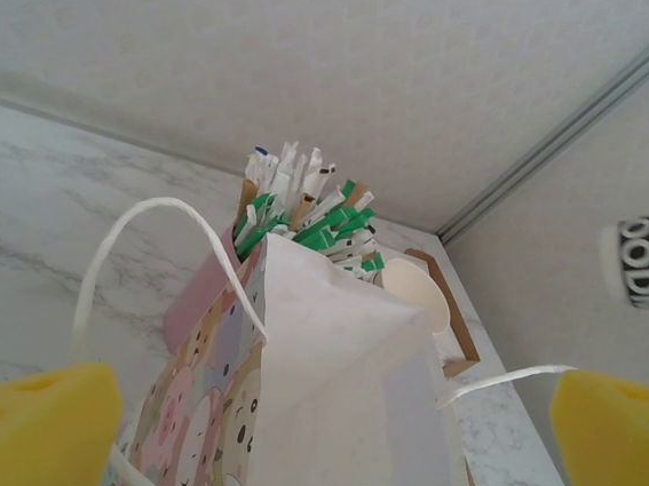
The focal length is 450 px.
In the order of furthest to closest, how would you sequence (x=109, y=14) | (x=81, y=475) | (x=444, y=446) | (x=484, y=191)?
(x=484, y=191), (x=109, y=14), (x=444, y=446), (x=81, y=475)

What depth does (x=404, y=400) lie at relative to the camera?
0.841 ft

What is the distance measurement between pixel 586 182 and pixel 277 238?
2.620 ft

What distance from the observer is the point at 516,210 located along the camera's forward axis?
3.086 ft

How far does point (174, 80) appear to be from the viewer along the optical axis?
0.585 metres

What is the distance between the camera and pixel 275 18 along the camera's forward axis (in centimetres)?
55.3

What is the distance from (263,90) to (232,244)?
0.334 metres

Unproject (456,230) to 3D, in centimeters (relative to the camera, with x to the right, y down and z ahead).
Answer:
(30.6, -2.9, 103.1)

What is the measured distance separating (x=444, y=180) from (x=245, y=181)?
2.121 ft

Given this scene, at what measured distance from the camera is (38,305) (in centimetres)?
40.8

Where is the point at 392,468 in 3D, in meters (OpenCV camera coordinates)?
(0.038, 0.126, 0.244)

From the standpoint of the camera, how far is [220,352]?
0.227 m

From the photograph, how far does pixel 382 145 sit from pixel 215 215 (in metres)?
0.326

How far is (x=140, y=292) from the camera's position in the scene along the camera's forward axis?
47.9 cm

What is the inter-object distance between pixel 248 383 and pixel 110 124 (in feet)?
1.781

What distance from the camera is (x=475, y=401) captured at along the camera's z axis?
0.712 meters

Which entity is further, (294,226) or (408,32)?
(408,32)

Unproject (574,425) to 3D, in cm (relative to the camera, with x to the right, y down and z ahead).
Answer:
(4.9, 3.6, 8.5)

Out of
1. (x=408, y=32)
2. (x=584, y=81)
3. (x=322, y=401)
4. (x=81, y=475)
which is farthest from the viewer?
(x=584, y=81)

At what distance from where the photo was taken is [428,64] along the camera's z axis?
666 millimetres

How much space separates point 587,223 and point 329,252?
648 mm

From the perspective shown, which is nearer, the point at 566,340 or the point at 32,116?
the point at 32,116

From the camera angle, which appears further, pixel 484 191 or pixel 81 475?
pixel 484 191
